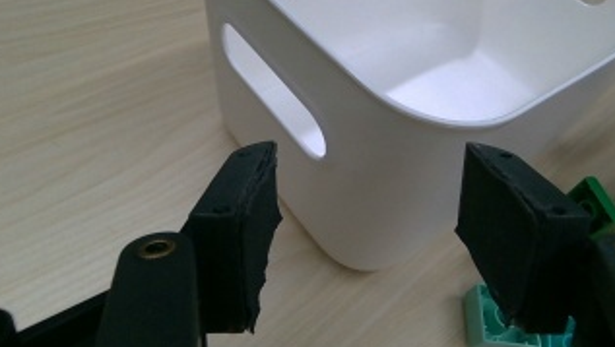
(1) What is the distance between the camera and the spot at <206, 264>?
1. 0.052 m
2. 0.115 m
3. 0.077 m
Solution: 3
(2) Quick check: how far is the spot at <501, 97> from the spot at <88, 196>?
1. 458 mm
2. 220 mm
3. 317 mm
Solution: 3
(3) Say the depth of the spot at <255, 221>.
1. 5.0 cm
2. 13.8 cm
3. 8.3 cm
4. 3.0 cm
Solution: 3
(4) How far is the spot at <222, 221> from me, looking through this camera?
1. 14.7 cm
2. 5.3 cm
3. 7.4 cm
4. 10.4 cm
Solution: 3
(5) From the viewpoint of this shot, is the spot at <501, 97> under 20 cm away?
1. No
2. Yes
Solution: 1
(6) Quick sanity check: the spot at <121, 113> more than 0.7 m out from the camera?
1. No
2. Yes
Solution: 1
